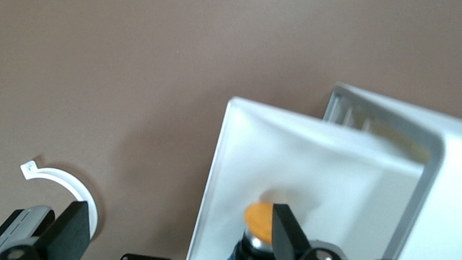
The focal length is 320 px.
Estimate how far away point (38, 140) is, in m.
0.532
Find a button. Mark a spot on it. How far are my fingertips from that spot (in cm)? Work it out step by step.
Where the fingertips would meet: pixel (183, 211), depth ~ 16.4 cm
Button: pixel (258, 223), depth ~ 23.0 cm
Ahead = object depth - fingertip depth = 23.0 - 16.4 = 6.6 cm
Right of the fingertips ~ 5.1 cm
Down from the fingertips ~ 3.3 cm
Total distance = sqrt(ahead**2 + right**2 + down**2) = sqrt(6.6**2 + 5.1**2 + 3.3**2) = 9.0 cm
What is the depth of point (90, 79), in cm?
49.4
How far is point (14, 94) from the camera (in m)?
0.525
